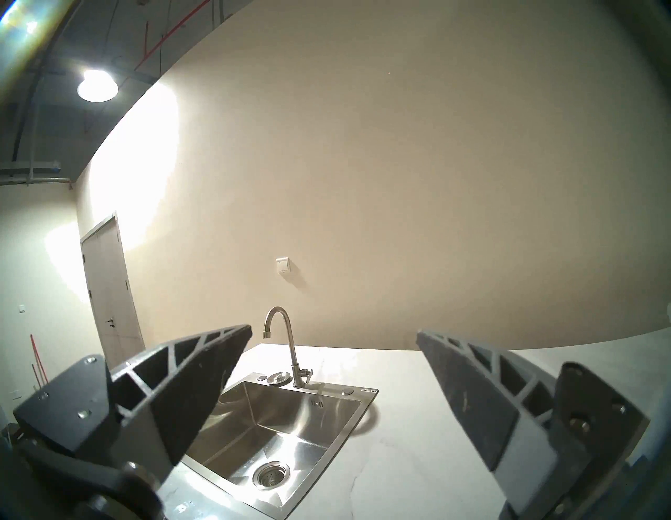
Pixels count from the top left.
<question>Tell me the distance between the surface at column 567, row 351 and the sink at pixel column 283, row 428. A rough figure will do.</question>
<answer>Around 0.95 m, point to point.</answer>
<question>If you measured straight from the surface at column 399, row 374 to the surface at column 310, row 354 with a ruler, what would you get? A rough figure will do.</question>
<answer>I'd say 0.42 m.</answer>
<question>How distant is the surface at column 574, row 209 from the surface at column 401, row 485? A rough figure will do.</question>
<answer>Approximately 1.08 m.</answer>
<question>Which lies at a shorter distance from the camera: the surface at column 401, row 485 or the sink at pixel column 283, row 428?</question>
<answer>The surface at column 401, row 485 sits closer.</answer>
<question>What distance is the surface at column 371, row 33 from the camera at? A rough figure will do.</question>
<answer>Around 1.04 m.</answer>
<question>Distance of the surface at column 310, row 354 from the lens? A rough figure will do.</question>
<answer>About 1.07 m from the camera.</answer>
<question>In this image, is the surface at column 399, row 374 over 0.6 m away from the camera?</question>
<answer>yes</answer>
